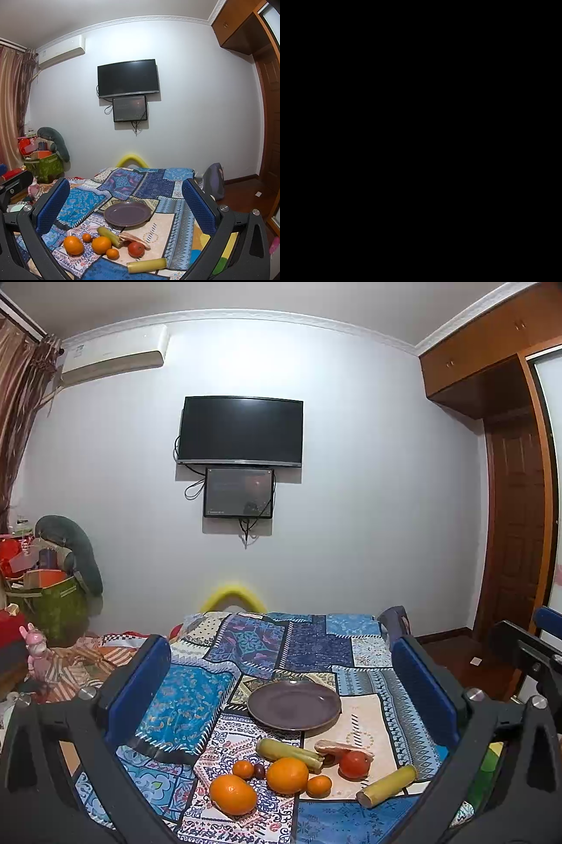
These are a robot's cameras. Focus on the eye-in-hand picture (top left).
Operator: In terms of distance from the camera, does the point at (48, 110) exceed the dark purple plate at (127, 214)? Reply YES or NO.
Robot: YES
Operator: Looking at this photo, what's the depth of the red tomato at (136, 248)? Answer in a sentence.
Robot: In camera coordinates, the red tomato at (136, 248) has a depth of 28.3 cm.
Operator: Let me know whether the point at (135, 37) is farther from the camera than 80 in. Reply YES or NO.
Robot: NO
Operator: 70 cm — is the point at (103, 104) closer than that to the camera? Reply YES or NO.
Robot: NO
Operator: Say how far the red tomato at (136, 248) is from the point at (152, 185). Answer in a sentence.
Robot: Between the red tomato at (136, 248) and the point at (152, 185), the distance is 47.9 cm.
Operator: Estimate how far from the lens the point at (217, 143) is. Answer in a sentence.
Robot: The camera sees the point at (217, 143) at a depth of 154.5 cm.
